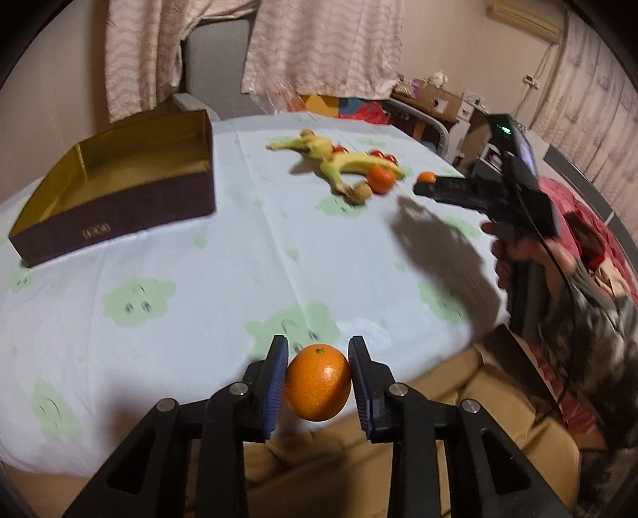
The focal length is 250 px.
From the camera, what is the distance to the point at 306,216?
0.251 m

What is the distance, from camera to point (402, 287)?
0.697ft

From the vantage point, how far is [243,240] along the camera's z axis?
214 mm

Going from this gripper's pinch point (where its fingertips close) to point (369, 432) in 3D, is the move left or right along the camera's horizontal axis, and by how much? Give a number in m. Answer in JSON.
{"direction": "right", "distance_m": 0.017}

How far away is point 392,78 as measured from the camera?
112.1 centimetres

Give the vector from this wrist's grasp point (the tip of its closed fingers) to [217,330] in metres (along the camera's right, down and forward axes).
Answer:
(-0.068, 0.002, 0.025)

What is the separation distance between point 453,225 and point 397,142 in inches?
12.46

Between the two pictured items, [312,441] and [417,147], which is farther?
[417,147]

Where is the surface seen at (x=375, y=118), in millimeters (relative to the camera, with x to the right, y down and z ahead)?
(250, -671, 847)

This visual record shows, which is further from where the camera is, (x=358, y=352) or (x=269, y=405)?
(x=358, y=352)

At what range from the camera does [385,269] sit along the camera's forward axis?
22.3 cm

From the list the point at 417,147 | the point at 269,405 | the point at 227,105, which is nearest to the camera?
the point at 269,405

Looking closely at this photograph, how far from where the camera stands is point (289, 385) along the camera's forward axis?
10.6 cm

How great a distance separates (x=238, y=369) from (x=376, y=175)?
0.918 feet

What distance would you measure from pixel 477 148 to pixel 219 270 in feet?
10.213

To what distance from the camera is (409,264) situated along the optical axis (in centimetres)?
23.4

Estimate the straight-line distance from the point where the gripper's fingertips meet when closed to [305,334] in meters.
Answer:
0.037

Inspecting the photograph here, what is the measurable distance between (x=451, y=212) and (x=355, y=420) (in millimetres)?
335

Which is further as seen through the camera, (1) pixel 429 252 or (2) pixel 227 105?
(2) pixel 227 105

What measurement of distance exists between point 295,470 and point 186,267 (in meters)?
0.171

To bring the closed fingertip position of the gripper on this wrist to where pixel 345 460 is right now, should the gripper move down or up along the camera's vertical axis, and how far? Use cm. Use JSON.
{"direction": "down", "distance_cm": 7.4}

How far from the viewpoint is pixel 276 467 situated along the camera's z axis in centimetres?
11.0

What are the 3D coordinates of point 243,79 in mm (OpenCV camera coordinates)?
(-305, -834, 743)

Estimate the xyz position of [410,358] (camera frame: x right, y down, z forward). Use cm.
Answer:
(7.2, 6.2, 17.1)

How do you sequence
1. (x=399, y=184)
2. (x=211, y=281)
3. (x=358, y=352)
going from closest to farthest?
(x=358, y=352) < (x=211, y=281) < (x=399, y=184)

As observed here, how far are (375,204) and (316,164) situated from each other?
11.6 cm

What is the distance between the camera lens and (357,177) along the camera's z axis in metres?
0.334
